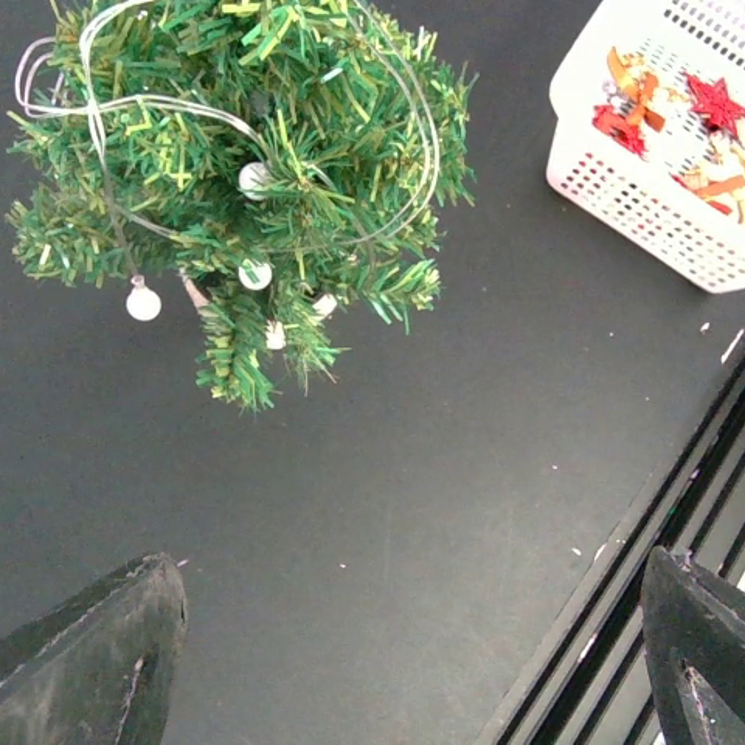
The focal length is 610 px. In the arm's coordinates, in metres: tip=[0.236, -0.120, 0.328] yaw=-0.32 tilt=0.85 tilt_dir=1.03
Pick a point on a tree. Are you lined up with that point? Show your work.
Tree: pixel (278, 140)
Spot straight below the gripper: (298, 611)
Gap right in the picture ≈ -0.034 m
Gap up in the picture ≈ 0.160 m
Picture right, in the arm's axes = (cos(yaw), sin(yaw)) = (cos(-0.32), sin(-0.32)) = (0.949, -0.315)
Picture up, in the arm's axes = (-sin(yaw), cos(yaw)) = (0.315, 0.949)
Move = gap right × picture right + gap up × picture up = -0.034 × (0.949, -0.315) + 0.160 × (0.315, 0.949) = (0.018, 0.163) m
Goal = tip + move = (0.236, -0.120) + (0.018, 0.163) = (0.254, 0.043) m
Distance to move = √(0.018² + 0.163²) = 0.164 m
Lined up (within 0.02 m)? 0.164 ≥ 0.02, so no
